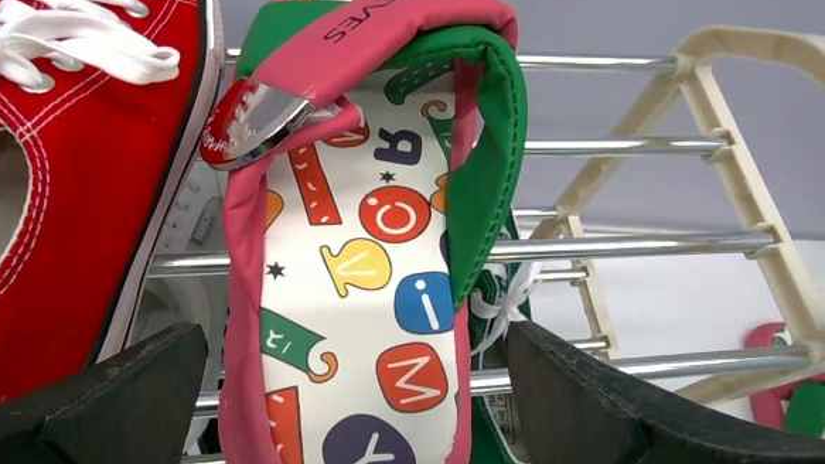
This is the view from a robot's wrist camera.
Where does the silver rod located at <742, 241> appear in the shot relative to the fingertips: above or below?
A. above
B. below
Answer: A
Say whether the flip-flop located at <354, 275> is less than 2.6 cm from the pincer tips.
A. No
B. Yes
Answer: A
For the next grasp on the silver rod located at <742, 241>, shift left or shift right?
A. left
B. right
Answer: B
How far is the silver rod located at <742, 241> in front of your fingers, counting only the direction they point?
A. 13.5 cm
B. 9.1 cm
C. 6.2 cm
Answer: B
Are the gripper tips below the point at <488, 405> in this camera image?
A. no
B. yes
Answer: A
